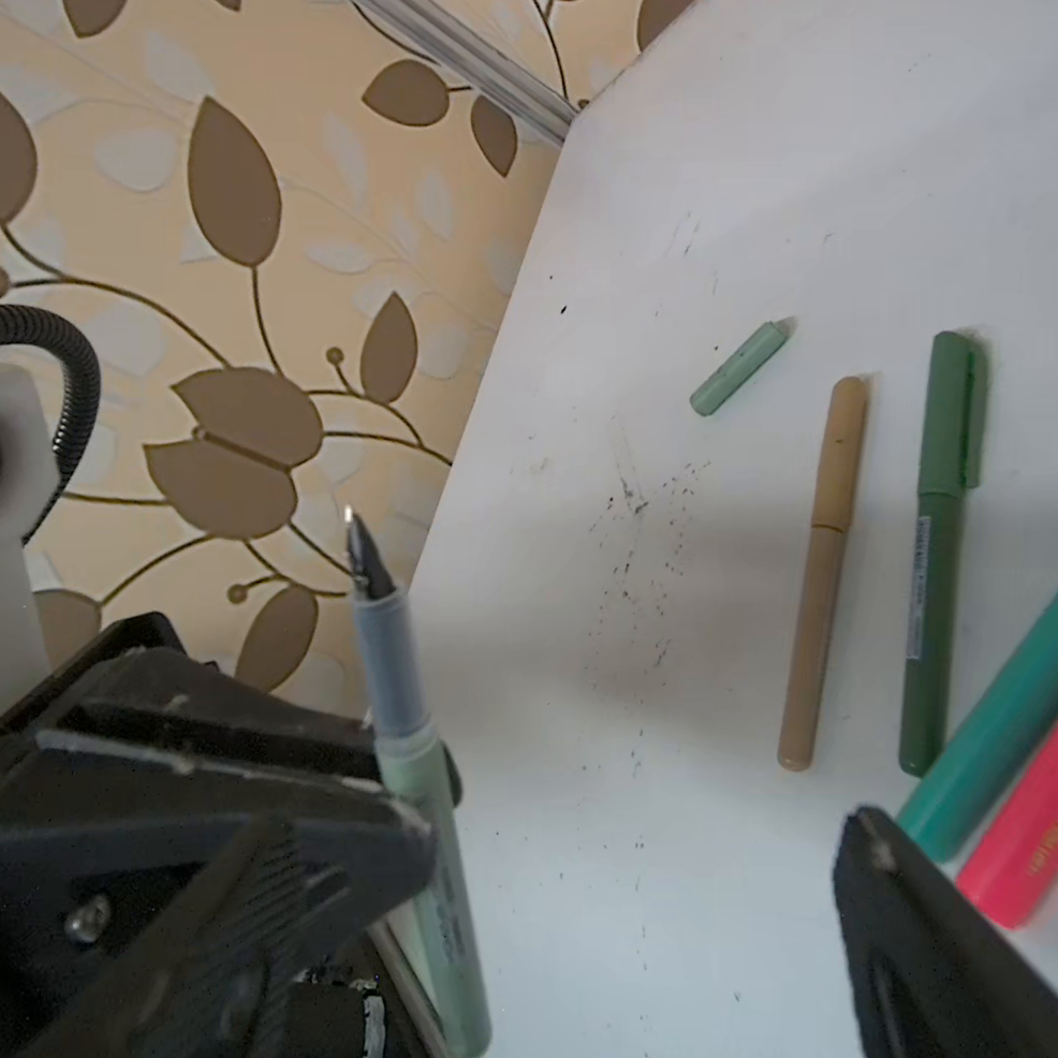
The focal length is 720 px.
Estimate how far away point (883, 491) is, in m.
0.260
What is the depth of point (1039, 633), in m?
0.193
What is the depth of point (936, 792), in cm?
20.0
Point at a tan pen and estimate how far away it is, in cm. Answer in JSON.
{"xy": [846, 406], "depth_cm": 28.0}
